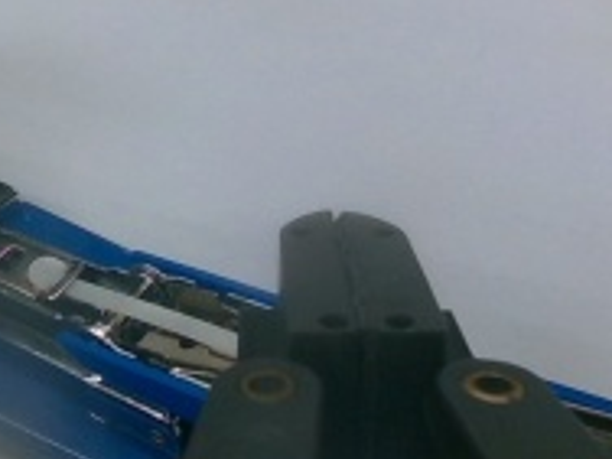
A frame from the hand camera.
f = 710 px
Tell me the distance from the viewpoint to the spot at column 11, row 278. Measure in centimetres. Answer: Roughly 13.9 centimetres from the viewpoint.
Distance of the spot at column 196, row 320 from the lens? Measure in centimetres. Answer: 12.3 centimetres.
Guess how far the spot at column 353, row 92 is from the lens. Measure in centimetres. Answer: 23.8 centimetres or so.
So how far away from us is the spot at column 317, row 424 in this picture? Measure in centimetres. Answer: 6.3 centimetres.
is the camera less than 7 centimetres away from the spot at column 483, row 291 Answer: No
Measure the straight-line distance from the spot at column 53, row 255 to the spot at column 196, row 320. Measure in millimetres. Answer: I'd say 38 millimetres.
